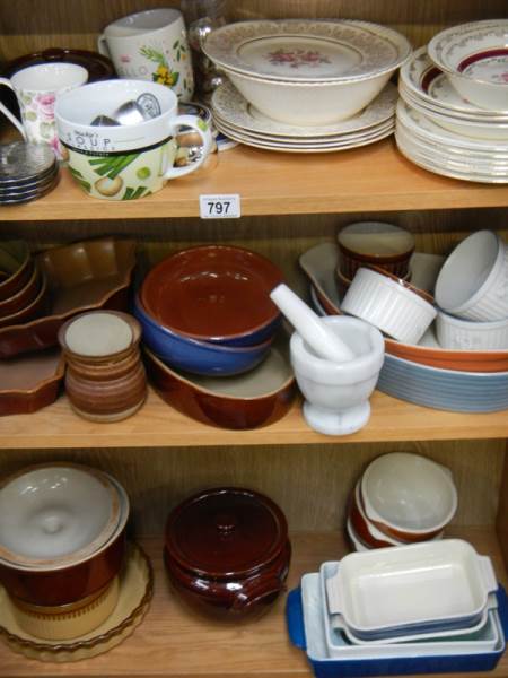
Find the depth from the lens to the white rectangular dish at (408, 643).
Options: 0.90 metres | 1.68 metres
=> 1.68 metres
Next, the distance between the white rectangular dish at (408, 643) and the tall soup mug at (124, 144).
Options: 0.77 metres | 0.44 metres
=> 0.77 metres
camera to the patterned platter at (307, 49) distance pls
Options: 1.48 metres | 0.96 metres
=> 1.48 metres
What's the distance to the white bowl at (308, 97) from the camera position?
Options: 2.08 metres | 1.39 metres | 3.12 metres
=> 1.39 metres
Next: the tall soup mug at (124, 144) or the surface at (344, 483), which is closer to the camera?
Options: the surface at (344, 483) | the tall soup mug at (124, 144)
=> the tall soup mug at (124, 144)
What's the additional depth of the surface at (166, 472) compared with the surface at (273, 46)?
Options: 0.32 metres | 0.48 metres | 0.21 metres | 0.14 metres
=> 0.48 metres
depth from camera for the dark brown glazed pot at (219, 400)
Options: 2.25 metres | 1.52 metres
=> 1.52 metres
